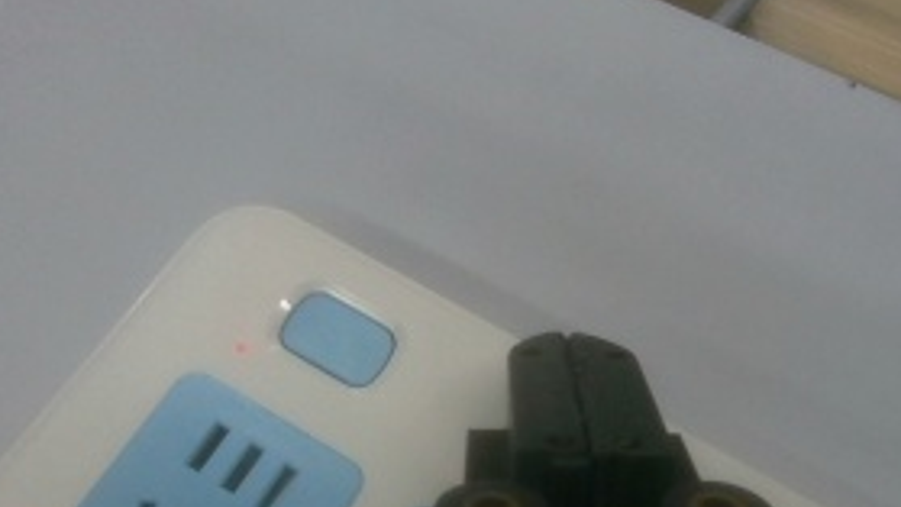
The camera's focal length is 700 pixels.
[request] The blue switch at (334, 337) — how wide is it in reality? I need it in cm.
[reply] 1.1 cm
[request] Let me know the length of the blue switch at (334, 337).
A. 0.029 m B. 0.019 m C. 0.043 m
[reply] B. 0.019 m
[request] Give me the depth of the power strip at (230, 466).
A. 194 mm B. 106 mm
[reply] B. 106 mm
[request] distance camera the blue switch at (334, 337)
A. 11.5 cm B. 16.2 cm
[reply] A. 11.5 cm
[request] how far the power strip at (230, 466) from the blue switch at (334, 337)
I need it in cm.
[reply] 2.6 cm
